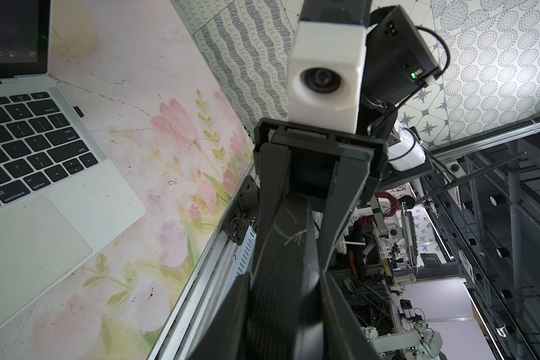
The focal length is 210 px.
Query: Looking at this shot, are the fingertips on the right side of the laptop? (Y/N)
Result: Y
Query: Is advancing the gripper 34 centimeters enough to take its fingertips past the laptop? (Y/N)
Result: Y
Query: How should the keyboard at x=34, y=148 be displaced, using the camera's left/right, up/down and forward/back directions, so that it sits where the laptop at x=62, y=202 is?
Result: 2.5 centimeters to the right / 6.1 centimeters down / 0.7 centimeters forward
